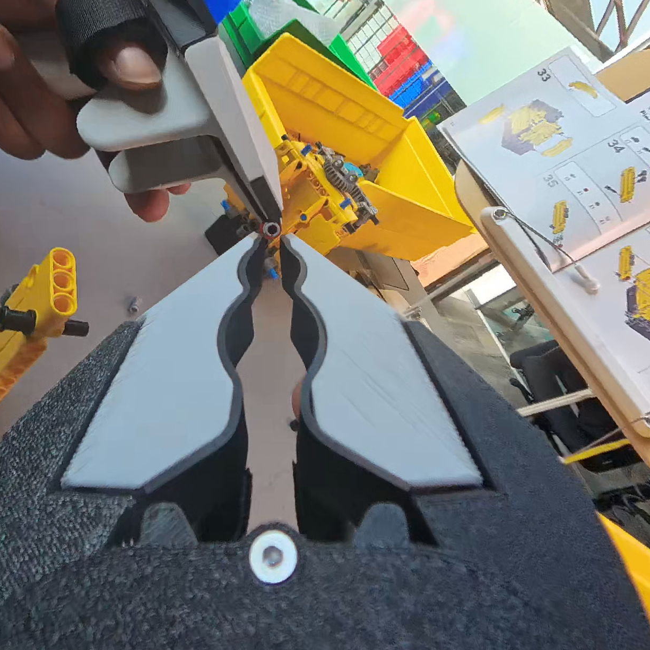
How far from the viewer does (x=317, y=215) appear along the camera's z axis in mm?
292

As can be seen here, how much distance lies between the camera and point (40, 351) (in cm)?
12.2

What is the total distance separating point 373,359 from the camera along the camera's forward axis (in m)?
0.09

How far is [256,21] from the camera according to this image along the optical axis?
56.5cm

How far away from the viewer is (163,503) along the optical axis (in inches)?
2.43

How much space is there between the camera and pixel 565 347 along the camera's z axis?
389 millimetres

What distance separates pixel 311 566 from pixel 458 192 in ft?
1.34

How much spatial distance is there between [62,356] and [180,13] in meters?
0.16

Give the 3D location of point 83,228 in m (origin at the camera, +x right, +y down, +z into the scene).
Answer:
(-0.146, -0.059, 0.237)

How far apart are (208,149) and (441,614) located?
6.61 inches

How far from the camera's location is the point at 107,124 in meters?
0.14

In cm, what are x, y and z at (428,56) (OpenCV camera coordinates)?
(109.6, -293.3, 447.7)

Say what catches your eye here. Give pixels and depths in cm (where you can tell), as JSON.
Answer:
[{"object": "part-built yellow model", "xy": [325, 189], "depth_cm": 29.6}, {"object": "pin", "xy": [271, 228]}, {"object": "yellow bin", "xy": [347, 112], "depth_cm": 56.3}]

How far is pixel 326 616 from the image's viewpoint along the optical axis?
0.166 ft
